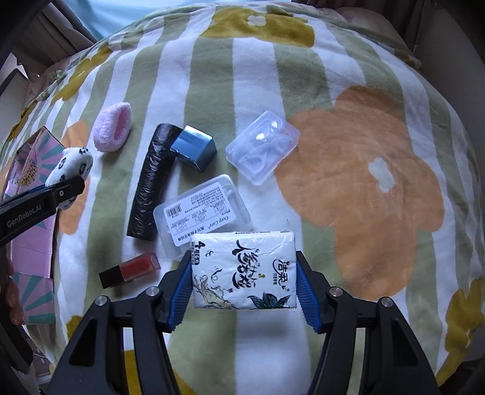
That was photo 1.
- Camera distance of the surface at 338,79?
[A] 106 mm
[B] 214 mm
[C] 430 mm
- [B]
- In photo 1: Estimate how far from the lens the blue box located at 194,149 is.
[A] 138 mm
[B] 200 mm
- [B]
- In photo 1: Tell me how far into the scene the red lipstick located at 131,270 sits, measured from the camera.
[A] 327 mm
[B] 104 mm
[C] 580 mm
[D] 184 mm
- [D]
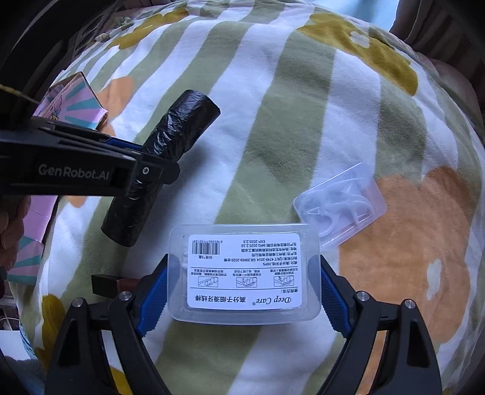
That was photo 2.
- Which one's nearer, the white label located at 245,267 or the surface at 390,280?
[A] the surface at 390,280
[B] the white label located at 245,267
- [B]
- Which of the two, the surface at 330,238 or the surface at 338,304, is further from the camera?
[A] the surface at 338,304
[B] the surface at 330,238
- [B]
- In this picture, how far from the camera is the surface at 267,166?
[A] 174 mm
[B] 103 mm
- [A]
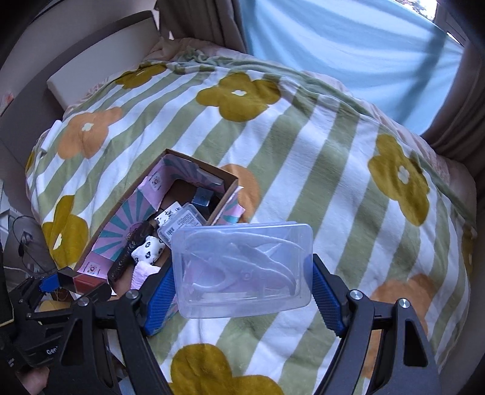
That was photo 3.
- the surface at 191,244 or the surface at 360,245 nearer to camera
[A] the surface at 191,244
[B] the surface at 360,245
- [A]
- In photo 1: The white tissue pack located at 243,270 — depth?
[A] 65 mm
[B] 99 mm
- [B]
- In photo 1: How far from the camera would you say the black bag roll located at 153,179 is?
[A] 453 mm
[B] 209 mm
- [B]
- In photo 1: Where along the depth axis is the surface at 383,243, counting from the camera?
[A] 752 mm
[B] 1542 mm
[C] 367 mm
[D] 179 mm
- [D]
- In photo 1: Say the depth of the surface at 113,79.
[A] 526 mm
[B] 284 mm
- [B]
